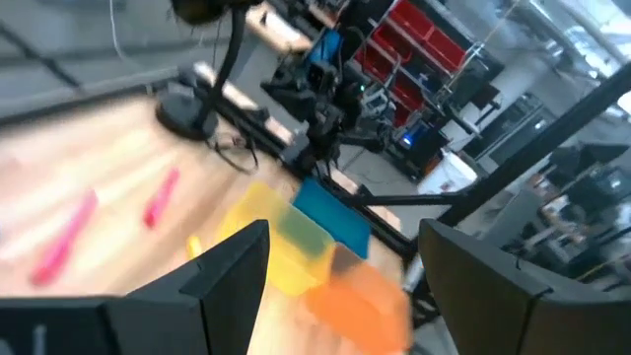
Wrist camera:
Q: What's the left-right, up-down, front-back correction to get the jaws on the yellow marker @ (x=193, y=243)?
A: left: 7.8 inches, down: 7.7 inches, forward: 12.5 inches
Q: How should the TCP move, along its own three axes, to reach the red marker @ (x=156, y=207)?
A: left: 10.0 inches, down: 5.7 inches, forward: 13.2 inches
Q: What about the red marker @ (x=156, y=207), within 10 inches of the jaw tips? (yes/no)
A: no
